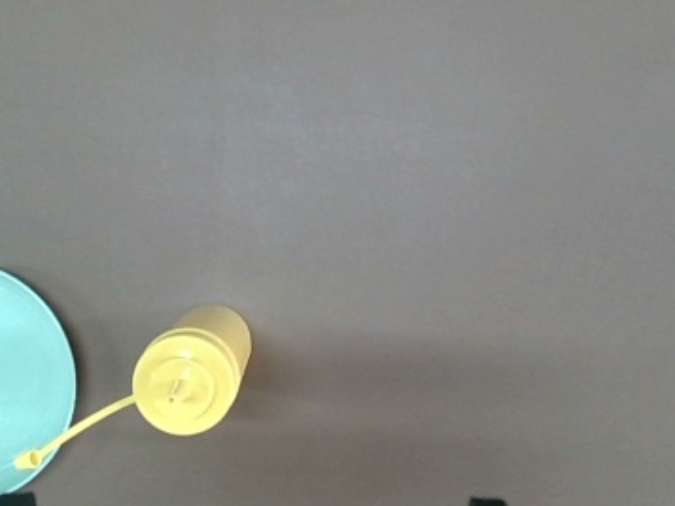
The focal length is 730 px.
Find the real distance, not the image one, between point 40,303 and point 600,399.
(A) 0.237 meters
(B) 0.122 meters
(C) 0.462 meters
C
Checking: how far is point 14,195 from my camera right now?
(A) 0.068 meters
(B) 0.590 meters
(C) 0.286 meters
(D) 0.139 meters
B
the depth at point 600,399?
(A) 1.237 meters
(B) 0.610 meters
B
